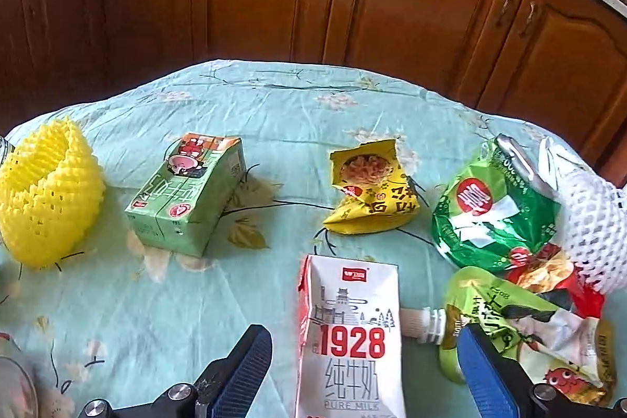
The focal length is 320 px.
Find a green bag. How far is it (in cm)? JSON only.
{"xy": [497, 211], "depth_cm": 19.1}
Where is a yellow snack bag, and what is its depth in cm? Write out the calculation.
Location: (375, 190)
Edge pixels: (359, 145), (373, 233)
Apparent size = sqrt((373 - 359)^2 + (233 - 145)^2) = 89 px
Actual size: about 5.8 cm
Depth = focal length * actual size / apparent size = 320 * 5.8 / 89 = 20.9 cm
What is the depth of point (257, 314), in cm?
16.6
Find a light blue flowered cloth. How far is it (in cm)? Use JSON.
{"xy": [284, 111], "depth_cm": 28.6}
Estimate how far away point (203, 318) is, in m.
0.158
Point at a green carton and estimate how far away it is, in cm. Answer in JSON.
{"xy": [187, 195], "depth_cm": 16.6}
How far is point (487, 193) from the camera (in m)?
0.191
